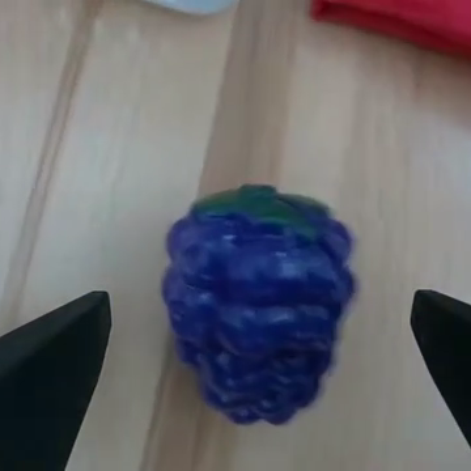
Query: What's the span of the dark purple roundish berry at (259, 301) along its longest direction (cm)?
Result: 5.9cm.
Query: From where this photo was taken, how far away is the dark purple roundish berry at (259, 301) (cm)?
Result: 9.0cm.
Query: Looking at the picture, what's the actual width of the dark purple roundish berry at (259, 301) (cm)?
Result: 4.1cm.
